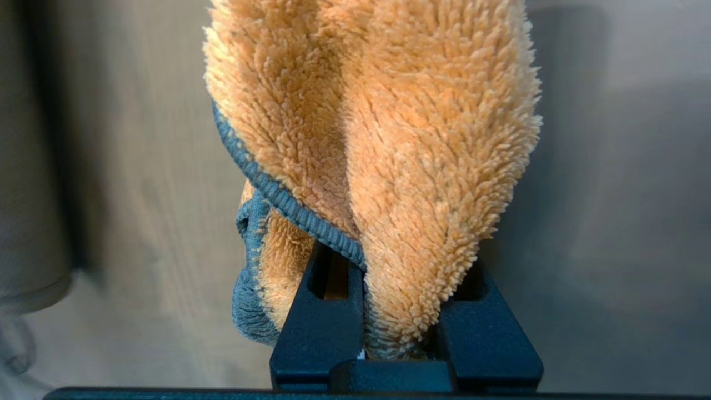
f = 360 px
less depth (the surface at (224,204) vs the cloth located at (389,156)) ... the cloth located at (389,156)
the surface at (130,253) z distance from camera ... 8.7in
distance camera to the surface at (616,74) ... 2.9in
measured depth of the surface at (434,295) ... 2.9in
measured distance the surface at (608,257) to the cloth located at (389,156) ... 2.5in
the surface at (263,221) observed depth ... 4.1in
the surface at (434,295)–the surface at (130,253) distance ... 8.5in
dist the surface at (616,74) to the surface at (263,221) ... 3.7in
